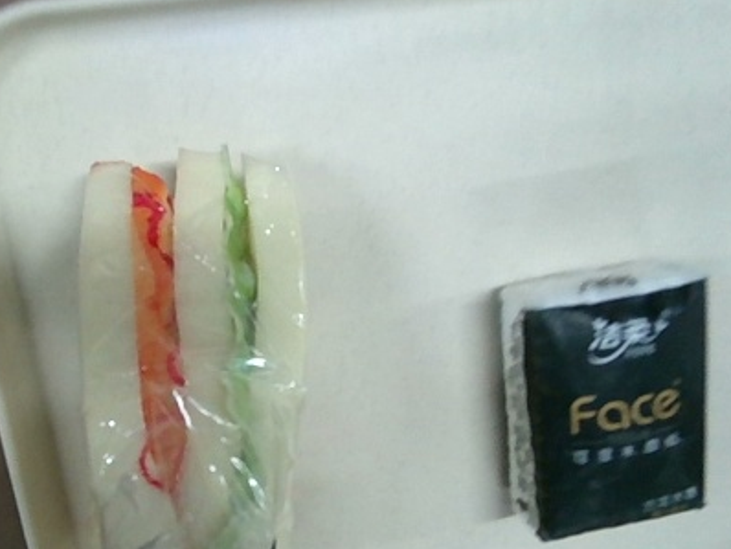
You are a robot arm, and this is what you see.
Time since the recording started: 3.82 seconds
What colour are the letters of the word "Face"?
Gold
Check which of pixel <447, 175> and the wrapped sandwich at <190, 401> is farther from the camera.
Of pixel <447, 175> and the wrapped sandwich at <190, 401>, the one sitting further away is pixel <447, 175>.
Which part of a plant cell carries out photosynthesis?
The chloroplast carries out photosynthesis in a plant cell.
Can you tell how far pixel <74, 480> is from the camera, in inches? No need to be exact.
Seen from the camera, pixel <74, 480> lies at a depth of 8 in.
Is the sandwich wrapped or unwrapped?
The sandwich is wrapped in clear plastic.
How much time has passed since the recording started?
3.82 seconds have passed since the recording started.
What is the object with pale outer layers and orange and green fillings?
It is a sandwich.
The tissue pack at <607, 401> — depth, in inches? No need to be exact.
The tissue pack at <607, 401> appears at a camera distance of 8 in.
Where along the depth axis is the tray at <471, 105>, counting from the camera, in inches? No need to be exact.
The picture puts the tray at <471, 105> at a depth of 8 in.
